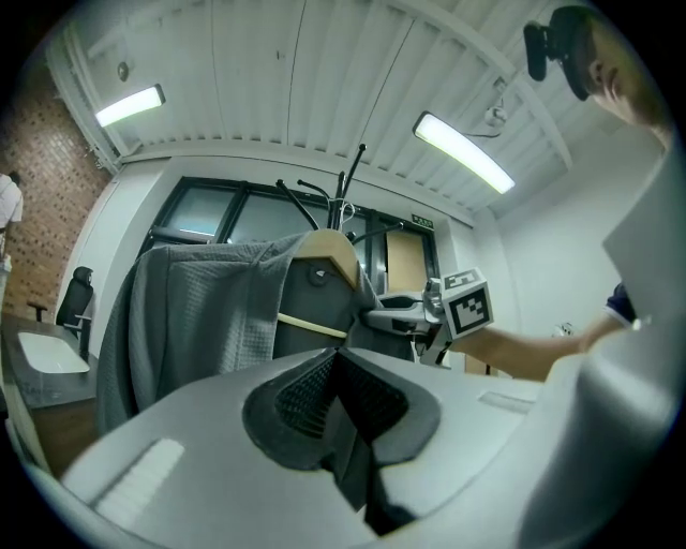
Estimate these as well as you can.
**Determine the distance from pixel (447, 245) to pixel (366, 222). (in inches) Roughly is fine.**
Straight line: 44 in.

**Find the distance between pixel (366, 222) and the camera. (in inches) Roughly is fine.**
It's 80 in away.

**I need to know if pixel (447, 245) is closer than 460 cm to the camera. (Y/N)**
Y

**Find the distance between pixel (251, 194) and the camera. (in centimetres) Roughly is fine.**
It's roughly 175 cm from the lens.

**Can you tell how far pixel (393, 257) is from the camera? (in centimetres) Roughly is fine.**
184 cm from the camera.

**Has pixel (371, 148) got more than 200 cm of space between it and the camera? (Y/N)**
N

